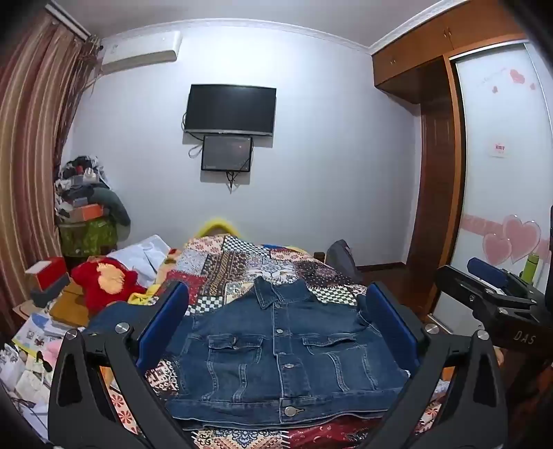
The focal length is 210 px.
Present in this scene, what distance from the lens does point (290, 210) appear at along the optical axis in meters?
1.89

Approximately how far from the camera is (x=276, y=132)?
170.7cm

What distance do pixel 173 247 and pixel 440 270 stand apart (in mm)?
1947

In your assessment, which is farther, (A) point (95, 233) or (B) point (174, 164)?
(B) point (174, 164)

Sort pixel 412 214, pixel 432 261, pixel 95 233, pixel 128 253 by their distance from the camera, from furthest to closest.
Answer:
1. pixel 412 214
2. pixel 432 261
3. pixel 95 233
4. pixel 128 253

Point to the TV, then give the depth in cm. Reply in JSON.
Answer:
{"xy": [231, 108], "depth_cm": 153.1}

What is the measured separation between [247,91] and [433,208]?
215.6 centimetres

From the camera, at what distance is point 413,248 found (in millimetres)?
2117

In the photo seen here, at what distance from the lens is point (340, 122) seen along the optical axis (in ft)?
5.88

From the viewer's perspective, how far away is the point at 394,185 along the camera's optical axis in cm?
205.9

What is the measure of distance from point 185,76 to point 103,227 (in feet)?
4.84

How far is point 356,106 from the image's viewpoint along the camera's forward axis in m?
1.79

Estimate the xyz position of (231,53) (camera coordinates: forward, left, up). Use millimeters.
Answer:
(1448, 413, 1536)

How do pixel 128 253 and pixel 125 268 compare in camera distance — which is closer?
pixel 125 268

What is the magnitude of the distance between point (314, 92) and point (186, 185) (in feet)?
4.66

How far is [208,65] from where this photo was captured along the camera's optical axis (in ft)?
4.72

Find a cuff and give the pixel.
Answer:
(363,310)

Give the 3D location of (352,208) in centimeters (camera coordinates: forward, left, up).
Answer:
(200.6, -74.1, 13.2)

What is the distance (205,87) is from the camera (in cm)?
144.1
